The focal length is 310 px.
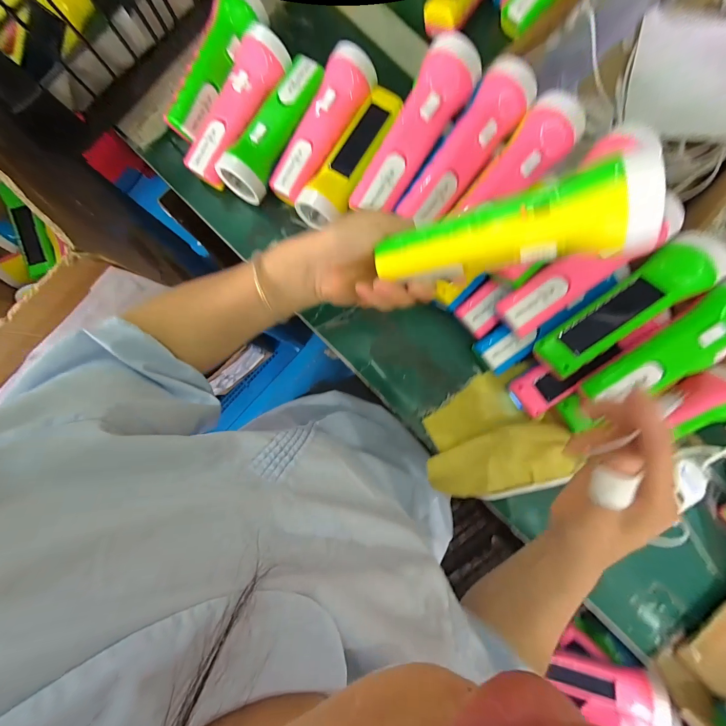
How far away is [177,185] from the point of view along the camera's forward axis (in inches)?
14.84

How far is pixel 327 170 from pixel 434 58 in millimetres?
134

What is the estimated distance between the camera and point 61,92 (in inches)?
12.82

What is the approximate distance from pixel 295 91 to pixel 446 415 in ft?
1.289

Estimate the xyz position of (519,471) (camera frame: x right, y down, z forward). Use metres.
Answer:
(0.177, 0.123, 0.353)

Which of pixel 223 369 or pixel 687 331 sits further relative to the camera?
pixel 223 369

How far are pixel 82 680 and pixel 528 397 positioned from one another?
0.355 m

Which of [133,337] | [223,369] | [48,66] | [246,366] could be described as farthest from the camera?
[246,366]

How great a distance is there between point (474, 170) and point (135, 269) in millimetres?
377

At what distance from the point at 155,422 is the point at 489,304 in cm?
30.9

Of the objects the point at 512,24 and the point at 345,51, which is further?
the point at 512,24

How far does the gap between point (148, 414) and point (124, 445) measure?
4.6cm

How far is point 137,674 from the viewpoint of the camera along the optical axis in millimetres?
100

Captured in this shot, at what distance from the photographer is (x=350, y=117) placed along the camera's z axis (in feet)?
1.098

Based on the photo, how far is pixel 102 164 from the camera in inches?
39.66

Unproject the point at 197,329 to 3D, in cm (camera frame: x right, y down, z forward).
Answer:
(-14.5, -2.9, 27.4)

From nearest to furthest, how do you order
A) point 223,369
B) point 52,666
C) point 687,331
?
point 52,666
point 687,331
point 223,369

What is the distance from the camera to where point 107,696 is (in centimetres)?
9.5

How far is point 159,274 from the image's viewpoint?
399mm

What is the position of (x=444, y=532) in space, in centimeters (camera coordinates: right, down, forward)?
(12.0, 24.9, 45.8)

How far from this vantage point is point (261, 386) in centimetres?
108.8

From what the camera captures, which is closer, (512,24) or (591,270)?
(591,270)

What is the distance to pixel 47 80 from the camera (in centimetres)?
31.1
